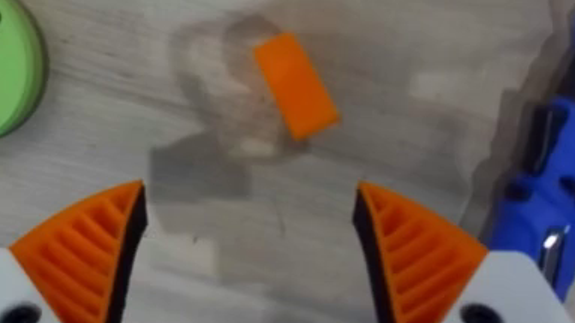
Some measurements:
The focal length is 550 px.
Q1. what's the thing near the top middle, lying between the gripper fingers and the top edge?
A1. a small orange block

Q2. What's the depth of the spot near [574, 126] in this frame, in centimetres? Digits only.
A2. 28.0

Q3. What is the distance between the camera and the spot at [421, 166], in centimetres? Digits only.
A3. 31.5

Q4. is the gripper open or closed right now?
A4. it's open

Q5. If I'm looking through this camera, how far away is the spot at [29, 101], in centimetres? Digits only.
A5. 27.4

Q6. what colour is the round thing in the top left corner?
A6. green

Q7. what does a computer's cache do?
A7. it keeps recently or often used data close at hand so it can be fetched faster.

